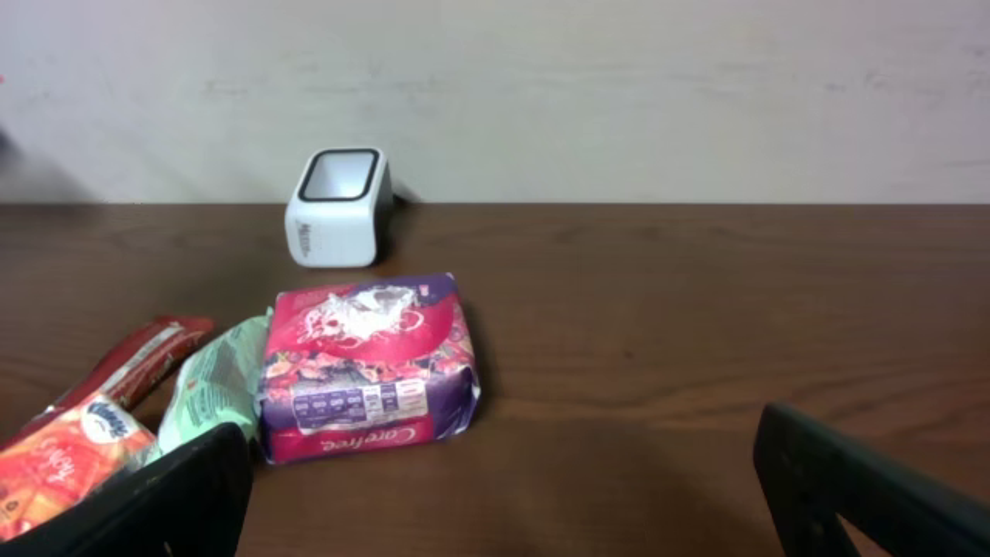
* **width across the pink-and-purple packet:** 4.8 inches
